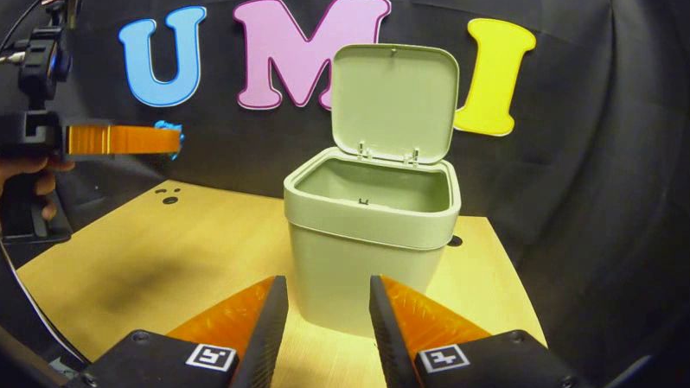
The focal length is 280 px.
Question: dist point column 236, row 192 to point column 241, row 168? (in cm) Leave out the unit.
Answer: 13.1

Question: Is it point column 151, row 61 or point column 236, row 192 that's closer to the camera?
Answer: point column 151, row 61

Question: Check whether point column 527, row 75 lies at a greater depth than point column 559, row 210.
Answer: No

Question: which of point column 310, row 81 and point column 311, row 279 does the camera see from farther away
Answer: point column 310, row 81

